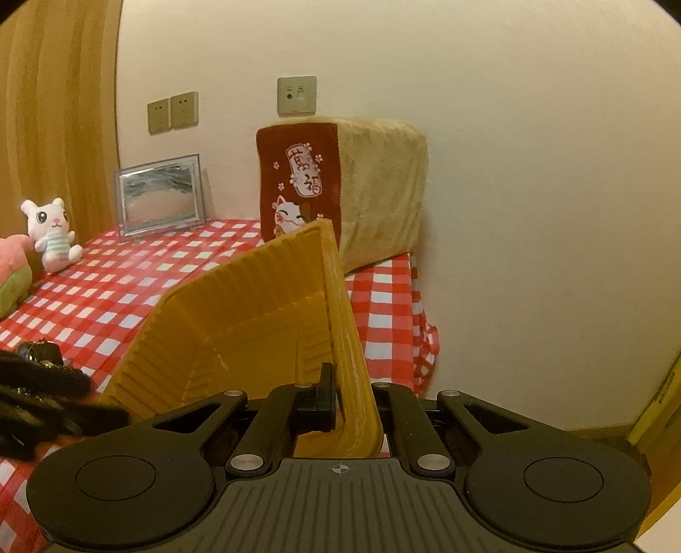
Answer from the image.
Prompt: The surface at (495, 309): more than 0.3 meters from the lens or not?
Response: yes

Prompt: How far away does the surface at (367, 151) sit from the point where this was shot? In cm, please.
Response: ~37.8 centimeters

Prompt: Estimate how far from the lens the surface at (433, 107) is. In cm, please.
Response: ~53.4 centimeters

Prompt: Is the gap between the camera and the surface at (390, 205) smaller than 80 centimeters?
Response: yes

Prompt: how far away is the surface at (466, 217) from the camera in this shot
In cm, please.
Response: ~62.8 centimeters

